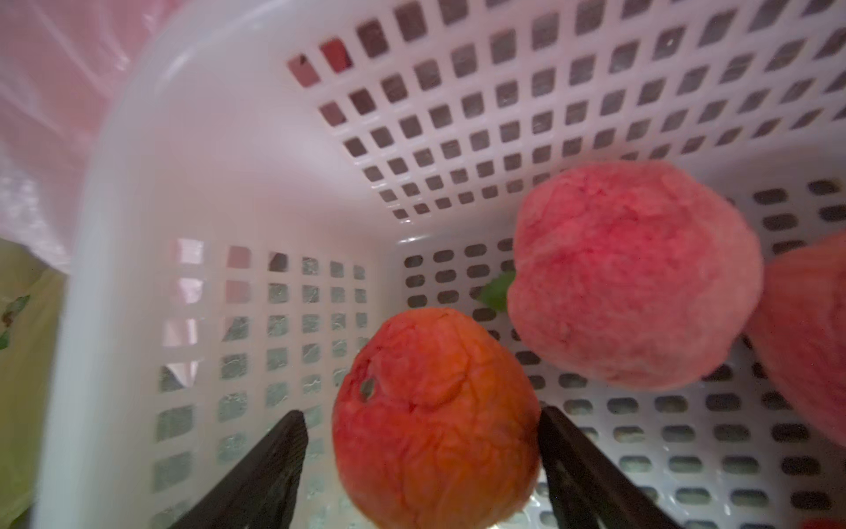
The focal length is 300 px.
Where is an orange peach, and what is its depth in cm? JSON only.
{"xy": [435, 417], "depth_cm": 8.1}
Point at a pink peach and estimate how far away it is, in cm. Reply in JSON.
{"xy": [631, 274], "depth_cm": 7.2}
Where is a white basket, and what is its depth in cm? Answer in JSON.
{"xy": [91, 274], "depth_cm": 7.6}
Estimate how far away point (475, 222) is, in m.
0.141
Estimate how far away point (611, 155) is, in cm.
10.8
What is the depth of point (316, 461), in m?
0.112
